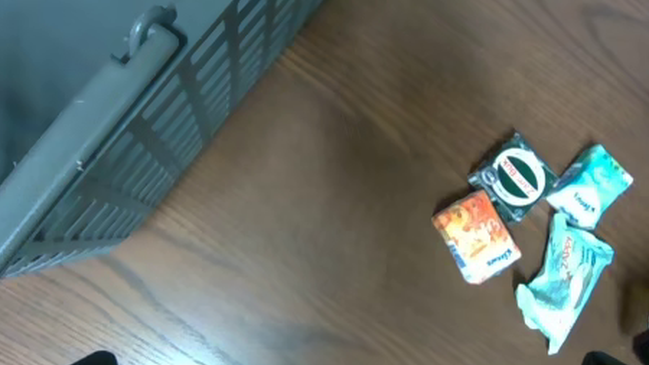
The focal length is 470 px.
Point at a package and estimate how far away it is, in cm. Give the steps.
Pixel: (553, 297)
Opposite edges: (531, 326), (586, 231)
Span in pixels = sqrt((586 - 531)**2 + (326 - 231)**2) = 110 px
Physical span ~ 10.7 cm
Distance = focal length * physical span / span in pixels = 470 * 10.7 / 110 = 45.7 cm
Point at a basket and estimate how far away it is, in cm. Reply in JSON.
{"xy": [9, 201], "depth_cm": 14.4}
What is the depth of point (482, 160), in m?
0.473
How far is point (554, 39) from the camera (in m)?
0.503
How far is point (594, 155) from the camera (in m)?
0.459
